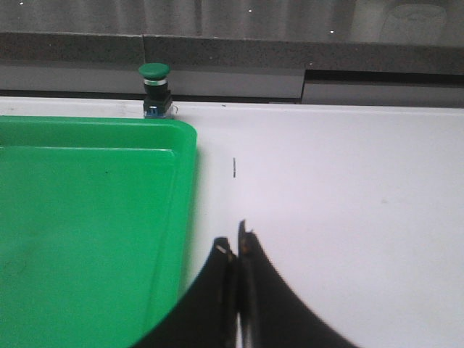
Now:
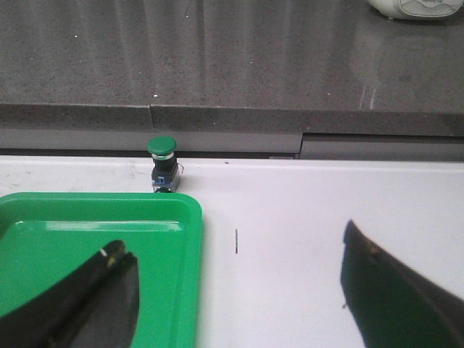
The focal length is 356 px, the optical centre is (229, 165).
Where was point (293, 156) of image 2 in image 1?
[295, 102]
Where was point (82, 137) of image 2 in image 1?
[70, 75]
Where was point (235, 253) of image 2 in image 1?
[233, 177]
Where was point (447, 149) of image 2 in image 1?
[456, 93]
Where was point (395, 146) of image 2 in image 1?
[402, 89]
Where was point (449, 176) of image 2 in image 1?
[459, 119]
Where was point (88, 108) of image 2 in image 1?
[76, 37]
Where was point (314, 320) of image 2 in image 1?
[319, 235]
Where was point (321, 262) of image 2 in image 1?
[326, 186]
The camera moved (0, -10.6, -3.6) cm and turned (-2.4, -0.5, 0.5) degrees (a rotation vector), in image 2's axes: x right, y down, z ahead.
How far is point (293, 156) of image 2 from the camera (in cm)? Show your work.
In image 1: (295, 102)
Lens distortion: small
With the camera's turn undone = (295, 102) rotated by (2.4, 0.5, -0.5) degrees = (298, 86)
Disparity in y = 86 - 156 = -70 px
Pixels from centre = 86 - 165 = -79 px
Depth = (focal length · move down - pixels from centre · move ahead) / disparity = (356 · (-10.6) - (-79) · (-3.6)) / (-70) = (-3773.6 - 284.4) / (-70) = -4058 / (-70) = 58.0 cm
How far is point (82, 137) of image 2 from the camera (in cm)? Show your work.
In image 1: (70, 75)
Lens distortion: small
With the camera's turn undone = (70, 75) rotated by (2.4, 0.5, -0.5) degrees = (71, 61)
Disparity in y = 61 - 137 = -76 px
Pixels from centre = 61 - 165 = -104 px
Depth = (focal length · move down - pixels from centre · move ahead) / disparity = (356 · (-10.6) - (-104) · (-3.6)) / (-76) = (-3773.6 - 374.4) / (-76) = -4148 / (-76) = 54.6 cm
